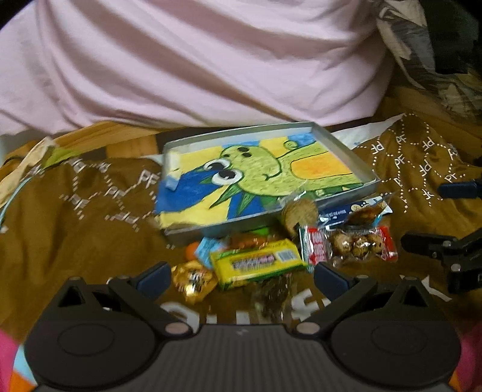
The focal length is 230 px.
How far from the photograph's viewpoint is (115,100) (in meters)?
0.369

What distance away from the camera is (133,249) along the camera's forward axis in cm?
25.2

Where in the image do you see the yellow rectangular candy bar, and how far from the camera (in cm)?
(259, 264), 24.6 cm

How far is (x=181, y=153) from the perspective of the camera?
1.507 ft

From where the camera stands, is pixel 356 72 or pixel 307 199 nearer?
pixel 307 199

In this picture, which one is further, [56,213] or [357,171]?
[357,171]

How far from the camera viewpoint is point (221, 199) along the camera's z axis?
0.362 meters

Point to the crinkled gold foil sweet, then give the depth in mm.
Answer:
(194, 279), 240 mm

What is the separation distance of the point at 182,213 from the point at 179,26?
1.303 feet

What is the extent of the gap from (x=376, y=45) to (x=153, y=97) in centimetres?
64.5

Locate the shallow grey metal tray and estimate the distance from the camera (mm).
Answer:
(343,152), 416 mm

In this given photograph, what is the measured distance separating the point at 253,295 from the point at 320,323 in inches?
6.91

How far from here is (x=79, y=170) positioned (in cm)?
29.9

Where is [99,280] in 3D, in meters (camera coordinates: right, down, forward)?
(-0.149, 0.074, 0.188)

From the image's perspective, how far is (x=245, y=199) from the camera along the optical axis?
0.360 m

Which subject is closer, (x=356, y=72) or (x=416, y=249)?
(x=416, y=249)

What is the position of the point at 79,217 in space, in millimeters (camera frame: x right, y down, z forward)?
(-239, 12, 262)

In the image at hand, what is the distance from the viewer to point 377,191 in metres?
0.340

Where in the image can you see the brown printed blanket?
(90,211)

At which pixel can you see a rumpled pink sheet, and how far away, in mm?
(196, 60), 355 mm

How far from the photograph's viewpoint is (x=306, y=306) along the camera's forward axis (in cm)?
19.9

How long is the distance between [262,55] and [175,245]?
0.453 metres
